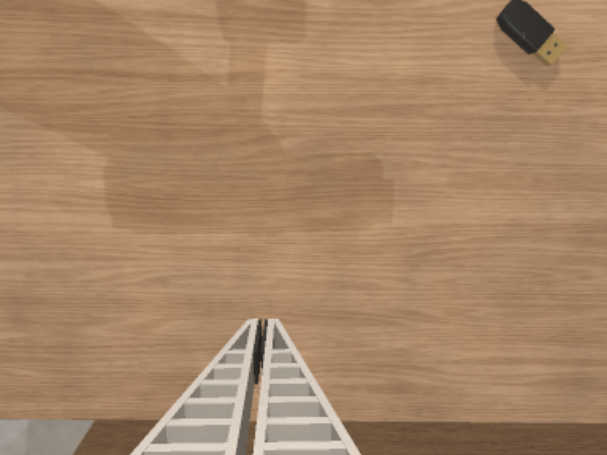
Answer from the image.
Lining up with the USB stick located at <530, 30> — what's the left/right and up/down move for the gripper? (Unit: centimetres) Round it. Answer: 14 cm to the right / 12 cm up
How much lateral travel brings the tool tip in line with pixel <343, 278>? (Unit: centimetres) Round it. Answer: 4 cm to the right
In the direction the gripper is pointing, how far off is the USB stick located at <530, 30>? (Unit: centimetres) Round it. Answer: 10 cm
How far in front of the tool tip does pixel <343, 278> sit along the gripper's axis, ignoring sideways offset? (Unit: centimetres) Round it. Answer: 11 cm
